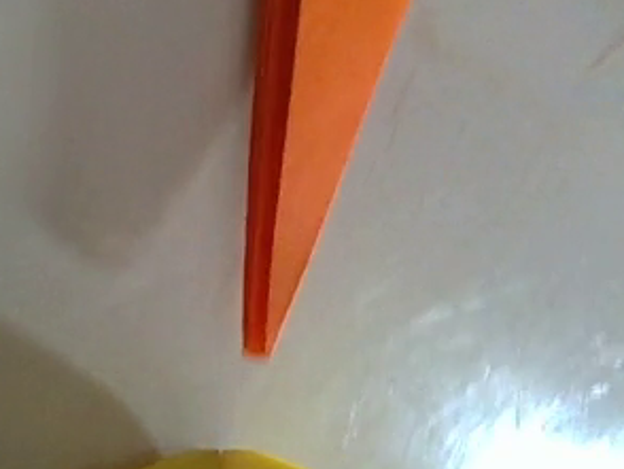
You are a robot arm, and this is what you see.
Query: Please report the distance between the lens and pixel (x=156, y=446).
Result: approximately 89 mm
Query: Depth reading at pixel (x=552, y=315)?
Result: approximately 136 mm
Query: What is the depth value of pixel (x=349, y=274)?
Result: approximately 102 mm
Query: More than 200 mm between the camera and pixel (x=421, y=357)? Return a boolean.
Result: false
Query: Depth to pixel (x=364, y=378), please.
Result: approximately 109 mm
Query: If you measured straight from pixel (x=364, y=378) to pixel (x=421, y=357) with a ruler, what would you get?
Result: approximately 11 mm
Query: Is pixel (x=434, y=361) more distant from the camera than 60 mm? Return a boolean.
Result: true
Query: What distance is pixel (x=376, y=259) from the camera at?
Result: approximately 105 mm
